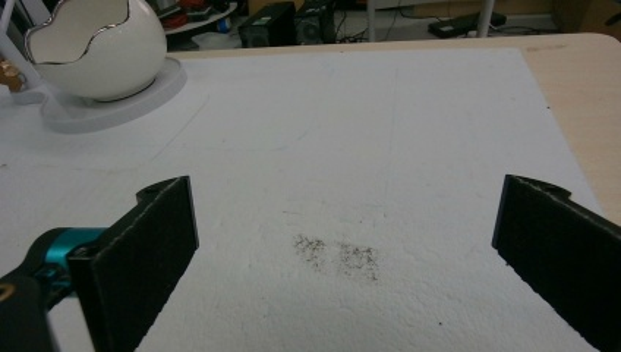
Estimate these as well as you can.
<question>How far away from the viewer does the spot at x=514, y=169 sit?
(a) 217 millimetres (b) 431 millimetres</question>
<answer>a</answer>
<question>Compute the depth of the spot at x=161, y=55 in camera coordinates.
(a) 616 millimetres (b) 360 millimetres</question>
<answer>b</answer>
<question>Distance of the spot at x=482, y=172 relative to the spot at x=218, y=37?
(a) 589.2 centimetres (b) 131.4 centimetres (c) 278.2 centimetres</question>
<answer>c</answer>
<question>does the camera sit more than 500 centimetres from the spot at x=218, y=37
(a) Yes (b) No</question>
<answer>b</answer>
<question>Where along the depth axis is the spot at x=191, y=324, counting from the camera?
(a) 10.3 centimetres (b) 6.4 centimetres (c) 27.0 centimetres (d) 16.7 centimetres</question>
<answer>d</answer>
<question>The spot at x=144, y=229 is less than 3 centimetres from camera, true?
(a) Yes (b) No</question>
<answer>b</answer>
